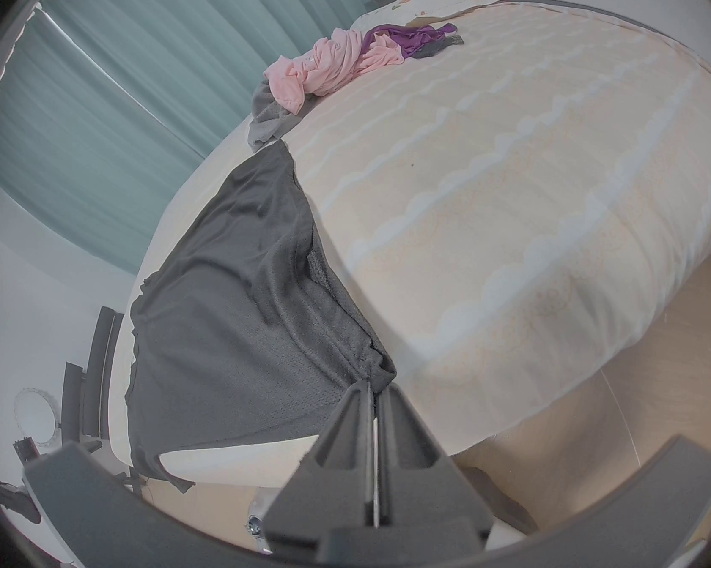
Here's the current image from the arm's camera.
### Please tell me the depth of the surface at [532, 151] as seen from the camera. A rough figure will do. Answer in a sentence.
The distance between the lens and the surface at [532, 151] is 0.11 meters.

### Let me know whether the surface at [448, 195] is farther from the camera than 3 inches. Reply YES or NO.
YES

